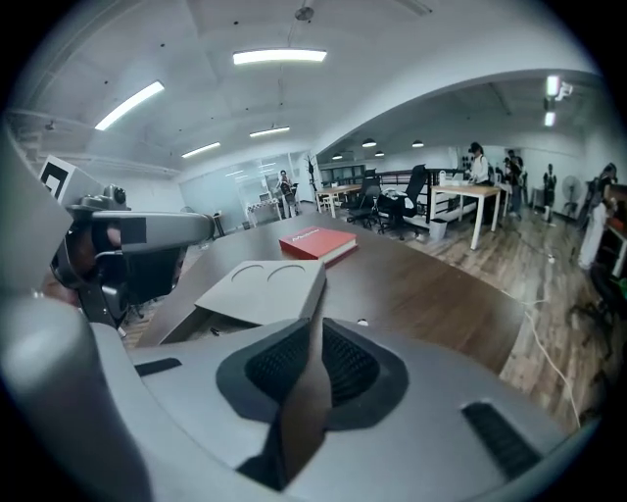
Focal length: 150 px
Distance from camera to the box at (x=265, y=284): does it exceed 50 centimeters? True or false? false
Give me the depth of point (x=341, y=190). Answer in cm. 304 centimeters
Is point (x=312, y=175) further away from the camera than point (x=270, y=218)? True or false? false
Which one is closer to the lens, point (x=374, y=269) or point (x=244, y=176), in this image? point (x=374, y=269)
